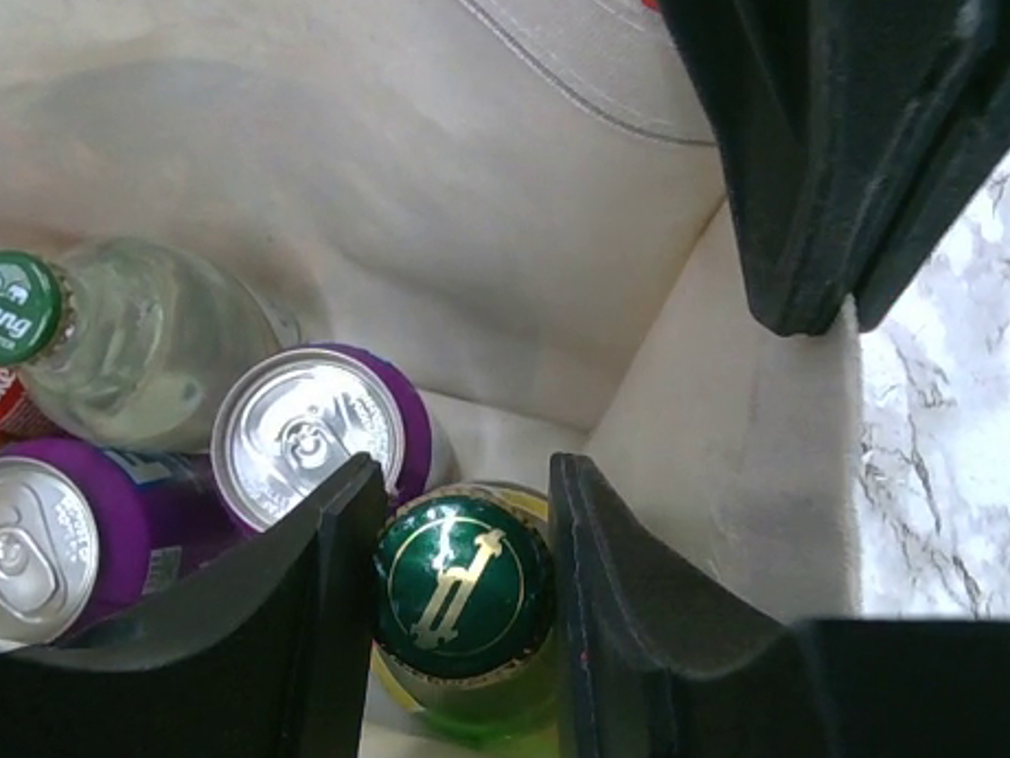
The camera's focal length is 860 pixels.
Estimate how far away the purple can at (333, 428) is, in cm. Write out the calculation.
Real size: about 6.2 cm
Edges: (210, 452), (427, 410)
Apparent size = sqrt((427 - 210)^2 + (452 - 410)^2) = 221 px
Distance = focal length * real size / apparent size = 860 * 6.2 / 221 = 24.1 cm
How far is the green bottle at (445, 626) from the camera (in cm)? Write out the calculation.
Real size: about 2.4 cm
Edges: (377, 626), (553, 626)
Apparent size = 553 - 377 = 176 px
Distance = focal length * real size / apparent size = 860 * 2.4 / 176 = 11.7 cm
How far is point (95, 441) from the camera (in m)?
0.254
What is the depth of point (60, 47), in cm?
23.5
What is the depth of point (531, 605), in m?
0.117
